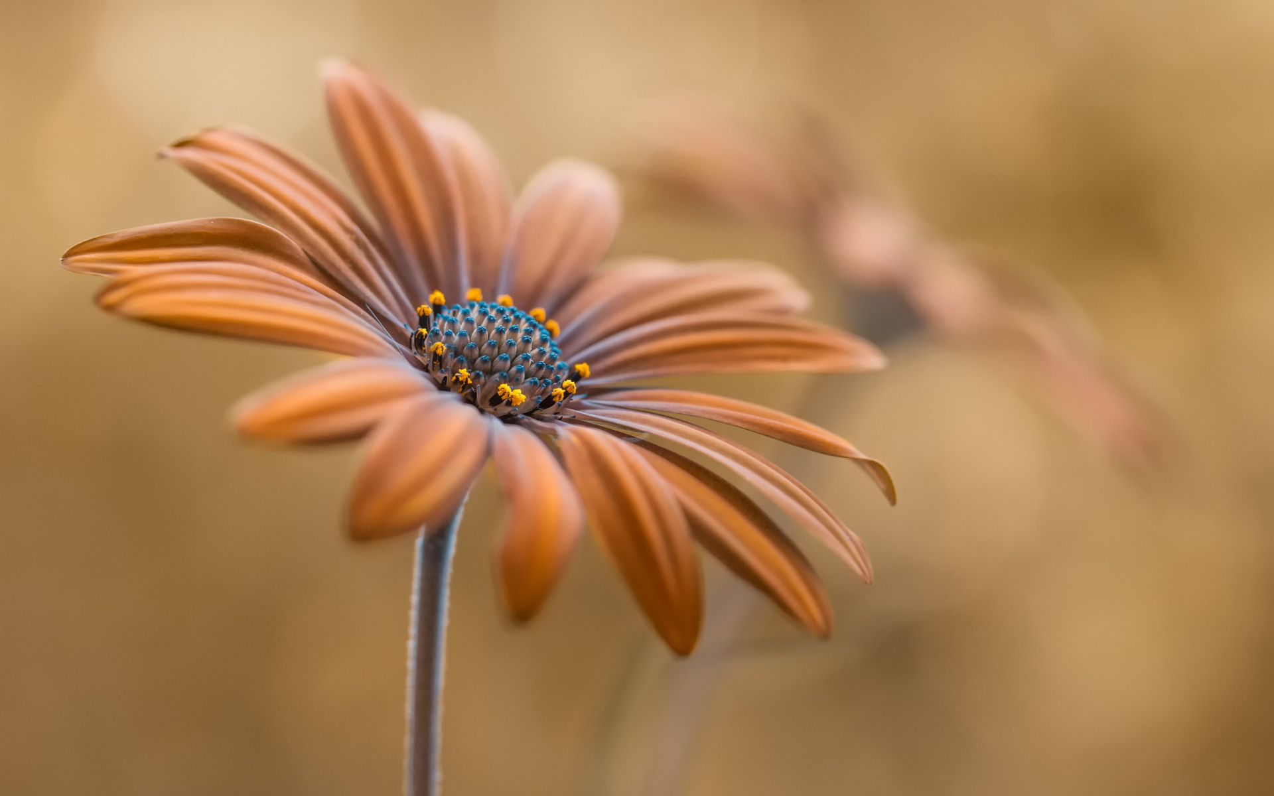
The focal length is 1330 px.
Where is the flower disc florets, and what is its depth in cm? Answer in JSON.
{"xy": [494, 355], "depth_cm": 10.0}
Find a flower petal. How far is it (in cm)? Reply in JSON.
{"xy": [724, 348], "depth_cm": 10.0}
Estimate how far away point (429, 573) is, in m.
0.084
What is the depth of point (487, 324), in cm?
10.3
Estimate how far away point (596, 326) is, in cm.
10.8
